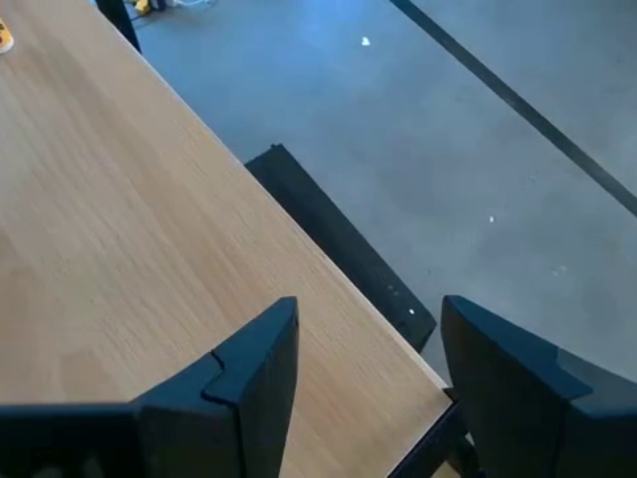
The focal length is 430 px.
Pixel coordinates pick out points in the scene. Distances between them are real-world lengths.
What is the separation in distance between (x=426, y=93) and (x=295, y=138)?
546 millimetres

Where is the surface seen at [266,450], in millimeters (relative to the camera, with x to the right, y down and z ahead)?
(-9, 36, 73)

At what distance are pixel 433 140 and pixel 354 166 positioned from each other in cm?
31.6

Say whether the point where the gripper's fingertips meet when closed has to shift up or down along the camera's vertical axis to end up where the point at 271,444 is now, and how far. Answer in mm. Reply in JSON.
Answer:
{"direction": "down", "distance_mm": 18}

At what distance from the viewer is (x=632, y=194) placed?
1.528 m

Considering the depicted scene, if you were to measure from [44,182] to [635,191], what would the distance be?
1860 mm

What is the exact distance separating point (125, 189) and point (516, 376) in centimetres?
22.5

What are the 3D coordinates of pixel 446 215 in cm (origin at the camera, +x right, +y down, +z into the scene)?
(42.2, -7.7, 139.2)

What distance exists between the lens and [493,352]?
0.251 ft

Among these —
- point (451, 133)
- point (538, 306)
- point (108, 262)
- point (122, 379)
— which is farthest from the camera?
point (451, 133)

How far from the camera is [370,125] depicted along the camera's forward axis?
1.501 meters

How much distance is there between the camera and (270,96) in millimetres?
1493

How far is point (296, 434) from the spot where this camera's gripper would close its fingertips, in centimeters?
12.1

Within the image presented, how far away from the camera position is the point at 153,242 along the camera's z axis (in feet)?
0.753

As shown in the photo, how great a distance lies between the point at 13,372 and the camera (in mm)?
199

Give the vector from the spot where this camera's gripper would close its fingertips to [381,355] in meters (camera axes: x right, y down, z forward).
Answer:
(0.018, 0.041, 0.111)

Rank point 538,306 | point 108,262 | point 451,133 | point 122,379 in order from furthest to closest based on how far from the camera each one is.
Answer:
point 451,133
point 538,306
point 108,262
point 122,379

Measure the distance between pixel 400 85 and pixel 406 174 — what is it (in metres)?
0.385

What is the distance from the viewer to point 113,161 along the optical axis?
245mm

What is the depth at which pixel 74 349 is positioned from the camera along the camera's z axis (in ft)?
0.675

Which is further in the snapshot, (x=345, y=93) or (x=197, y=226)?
(x=345, y=93)

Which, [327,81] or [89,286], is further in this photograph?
[327,81]

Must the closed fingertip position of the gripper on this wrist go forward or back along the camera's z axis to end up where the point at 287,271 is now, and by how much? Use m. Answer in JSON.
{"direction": "forward", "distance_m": 0.123}

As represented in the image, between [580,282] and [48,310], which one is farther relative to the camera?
[580,282]

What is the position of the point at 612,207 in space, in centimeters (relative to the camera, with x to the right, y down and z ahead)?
(106.1, -11.3, 149.2)

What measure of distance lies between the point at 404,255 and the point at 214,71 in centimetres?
91.3

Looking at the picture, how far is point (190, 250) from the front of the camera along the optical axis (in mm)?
230
